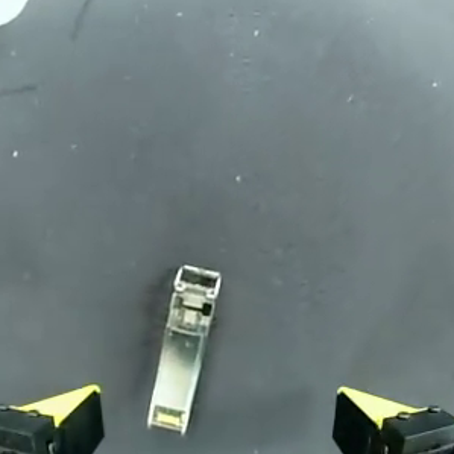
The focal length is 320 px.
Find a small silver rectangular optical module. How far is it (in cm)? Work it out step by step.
Pixel: (195, 286)
Endpoints: (162, 345), (204, 353)
Size in the image = sqrt((204 - 162)**2 + (353 - 345)**2) = 43 px
Real size ~ 1.4 cm
Distance = focal length * real size / size in the image = 320 * 1.4 / 43 = 10.4 cm
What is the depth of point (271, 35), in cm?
10.3
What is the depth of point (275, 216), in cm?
10.6
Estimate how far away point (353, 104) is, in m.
0.104
